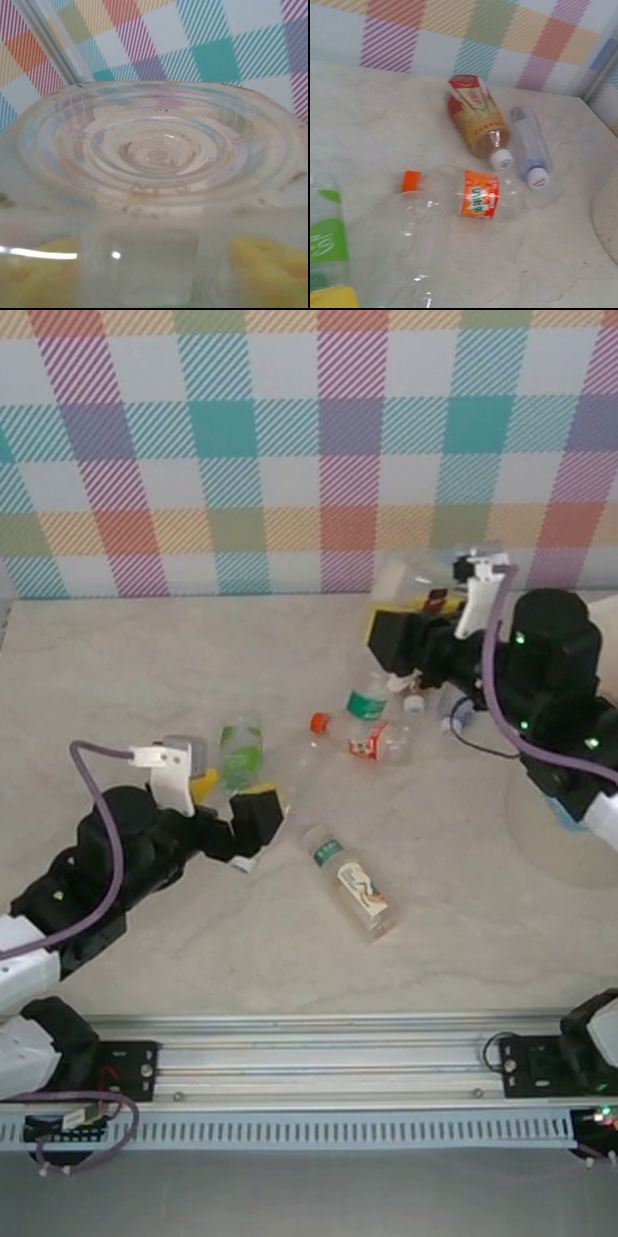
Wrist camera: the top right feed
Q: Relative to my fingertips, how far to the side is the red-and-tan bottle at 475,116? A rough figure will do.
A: 51 mm to the left.
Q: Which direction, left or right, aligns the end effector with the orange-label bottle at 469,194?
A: Left.
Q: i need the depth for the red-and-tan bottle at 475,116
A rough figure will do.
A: Approx. 461 mm.
